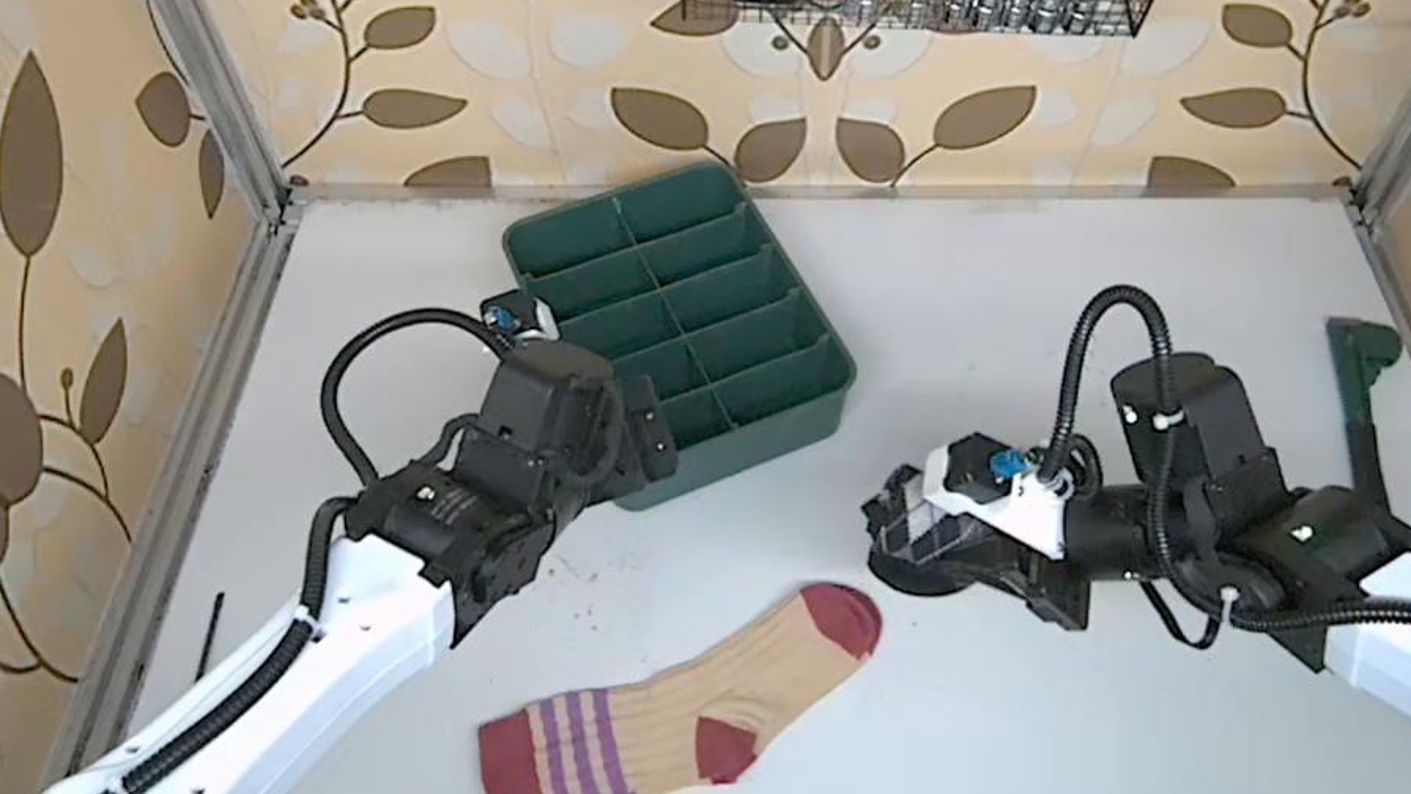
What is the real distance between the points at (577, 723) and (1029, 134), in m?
0.724
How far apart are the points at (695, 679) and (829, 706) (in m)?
0.105
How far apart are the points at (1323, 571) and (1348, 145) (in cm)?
81.3
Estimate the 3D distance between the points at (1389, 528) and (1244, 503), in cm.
6.9
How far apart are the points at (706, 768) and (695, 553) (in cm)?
18.5
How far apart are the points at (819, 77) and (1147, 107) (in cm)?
33.7
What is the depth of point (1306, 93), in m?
1.164
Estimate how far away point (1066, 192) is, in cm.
125.3
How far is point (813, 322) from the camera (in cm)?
102.7
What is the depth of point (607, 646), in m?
0.921
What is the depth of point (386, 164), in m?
1.242
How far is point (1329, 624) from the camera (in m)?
0.540
